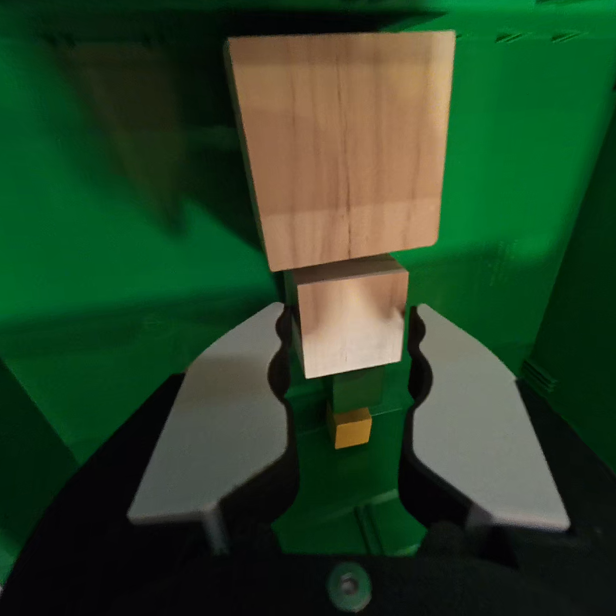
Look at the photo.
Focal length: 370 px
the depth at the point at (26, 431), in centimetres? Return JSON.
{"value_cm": 16.3}
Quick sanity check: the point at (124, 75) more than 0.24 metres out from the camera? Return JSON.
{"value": false}
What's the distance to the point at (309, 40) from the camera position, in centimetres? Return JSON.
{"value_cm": 8.1}
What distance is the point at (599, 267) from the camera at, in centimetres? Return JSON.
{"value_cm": 16.9}
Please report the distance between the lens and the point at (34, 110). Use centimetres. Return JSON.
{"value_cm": 12.1}
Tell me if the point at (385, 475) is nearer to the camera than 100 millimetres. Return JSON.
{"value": false}
